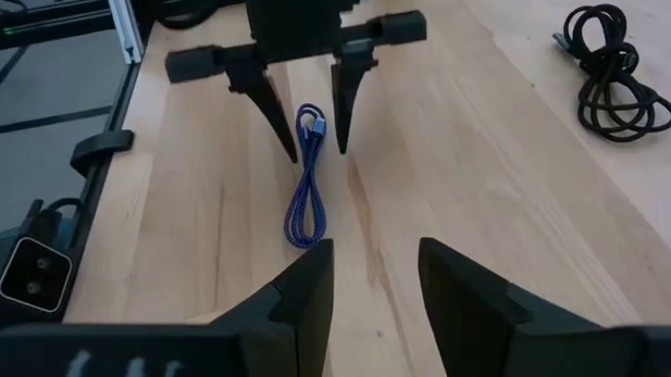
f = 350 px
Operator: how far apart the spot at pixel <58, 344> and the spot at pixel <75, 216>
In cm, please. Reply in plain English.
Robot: The straight-line distance between the spot at pixel <58, 344> and the spot at pixel <75, 216> is 33.1 centimeters.
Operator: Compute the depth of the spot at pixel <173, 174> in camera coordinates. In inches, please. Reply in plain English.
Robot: Measured from the camera, the spot at pixel <173, 174> is 12.7 inches away.
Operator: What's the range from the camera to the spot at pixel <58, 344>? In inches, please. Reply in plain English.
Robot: The camera sees the spot at pixel <58, 344> at a depth of 1.4 inches.
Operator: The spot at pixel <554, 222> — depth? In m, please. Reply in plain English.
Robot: The estimated depth of the spot at pixel <554, 222> from the camera is 0.249 meters.
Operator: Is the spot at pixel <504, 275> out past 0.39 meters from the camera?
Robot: No.
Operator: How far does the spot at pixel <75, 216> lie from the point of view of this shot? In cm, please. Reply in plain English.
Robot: The depth of the spot at pixel <75, 216> is 30.3 centimeters.
